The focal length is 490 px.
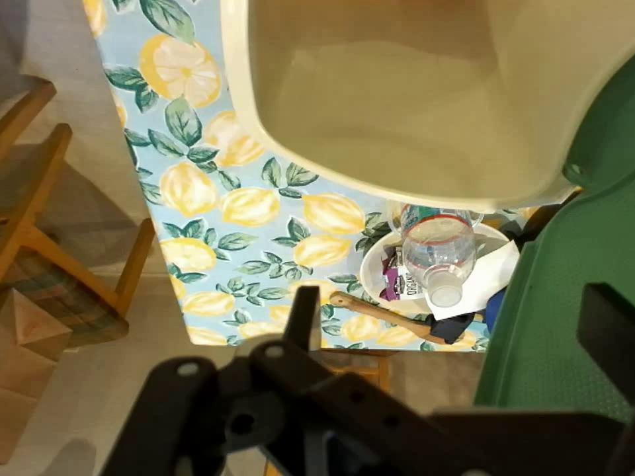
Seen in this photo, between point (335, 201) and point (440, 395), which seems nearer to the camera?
point (335, 201)

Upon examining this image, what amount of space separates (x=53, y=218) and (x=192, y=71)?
1588 mm

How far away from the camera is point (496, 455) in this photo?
82mm

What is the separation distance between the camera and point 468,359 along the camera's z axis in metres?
1.88

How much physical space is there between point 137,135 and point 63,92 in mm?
1063

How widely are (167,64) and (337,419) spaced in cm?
47.0

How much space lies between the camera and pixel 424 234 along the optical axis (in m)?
0.41

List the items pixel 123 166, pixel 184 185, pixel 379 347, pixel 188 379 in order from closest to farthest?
pixel 188 379, pixel 184 185, pixel 379 347, pixel 123 166

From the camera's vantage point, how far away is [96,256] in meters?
2.02

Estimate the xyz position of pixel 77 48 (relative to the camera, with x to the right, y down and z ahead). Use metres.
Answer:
(-0.621, -0.495, 1.336)

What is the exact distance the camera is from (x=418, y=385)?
69.86 inches

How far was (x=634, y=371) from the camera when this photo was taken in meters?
0.12

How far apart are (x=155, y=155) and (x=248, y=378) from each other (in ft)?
1.66

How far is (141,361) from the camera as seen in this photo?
1800 mm

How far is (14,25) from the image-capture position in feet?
4.24

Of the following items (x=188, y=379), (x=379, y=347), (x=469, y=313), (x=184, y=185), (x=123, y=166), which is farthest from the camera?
(x=123, y=166)

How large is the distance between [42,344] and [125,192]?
1.878ft

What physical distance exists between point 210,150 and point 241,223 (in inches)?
5.07

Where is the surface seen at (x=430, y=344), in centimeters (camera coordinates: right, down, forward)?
(21.6, 20.5, 91.2)

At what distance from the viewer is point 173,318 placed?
1.92 meters

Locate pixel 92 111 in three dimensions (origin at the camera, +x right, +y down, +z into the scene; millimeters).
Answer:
(-651, -370, 1490)

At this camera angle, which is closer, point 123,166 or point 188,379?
point 188,379
